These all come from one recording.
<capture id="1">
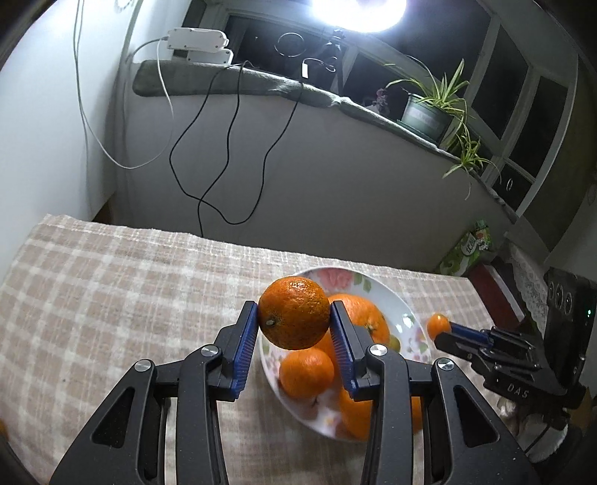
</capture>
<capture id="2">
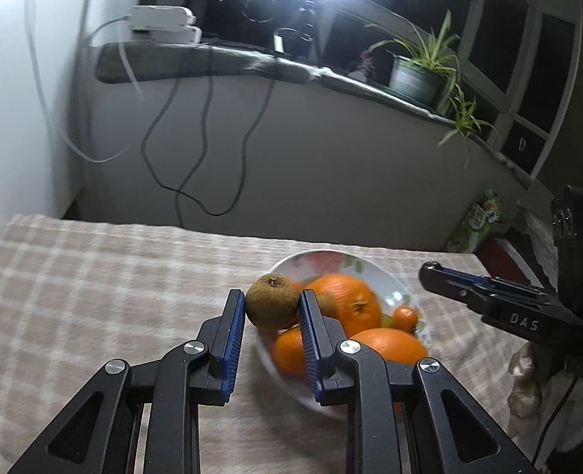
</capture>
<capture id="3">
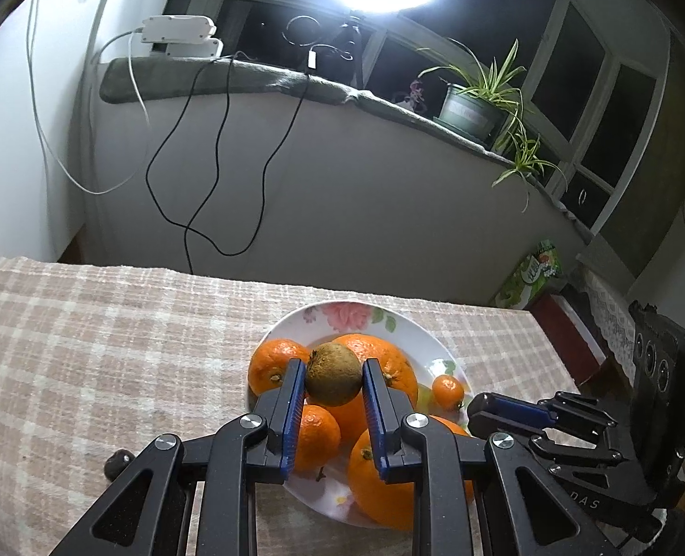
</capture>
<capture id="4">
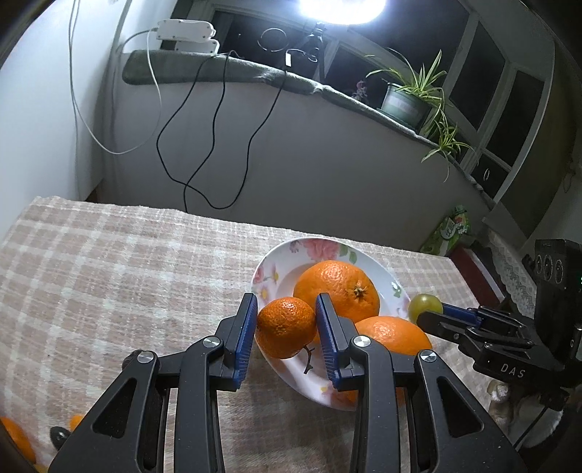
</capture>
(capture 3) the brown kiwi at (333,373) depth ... 0.109 m.
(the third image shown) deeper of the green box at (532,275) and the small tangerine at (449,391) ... The green box.
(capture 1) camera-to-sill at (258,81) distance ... 0.349 m.
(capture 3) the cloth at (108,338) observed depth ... 0.162 m.
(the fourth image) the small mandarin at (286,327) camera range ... 0.108 m.
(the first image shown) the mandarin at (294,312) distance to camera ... 0.103 m.
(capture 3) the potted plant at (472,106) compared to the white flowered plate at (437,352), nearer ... The white flowered plate.
